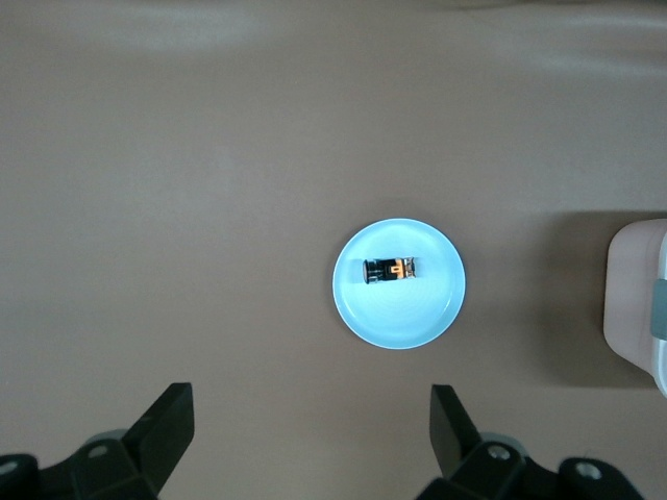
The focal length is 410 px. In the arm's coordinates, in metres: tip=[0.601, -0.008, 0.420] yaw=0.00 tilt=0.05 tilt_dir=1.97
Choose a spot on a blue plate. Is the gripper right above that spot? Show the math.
Blue plate: pixel (360, 314)
Going straight down, the gripper lands at: (336, 286)
Error right in the picture: about 0.033 m
Error up in the picture: about -0.042 m
Picture right, in the arm's axes = (cos(yaw), sin(yaw)) = (cos(0.00), sin(0.00)) = (1.000, 0.000)
Picture up, in the arm's axes = (-sin(yaw), cos(yaw)) = (0.000, 1.000)
Move = error right * picture right + error up * picture up = 0.033 * (1.000, 0.000) + (-0.042) * (0.000, 1.000) = (0.033, -0.042) m
Target = tip + move = (0.601, -0.008) + (0.033, -0.042) = (0.634, -0.050) m
Distance to move = sqrt(0.033^2 + (-0.042)^2) = 0.053 m
Lined up (within 0.02 m)? 0.053 >= 0.02, so no
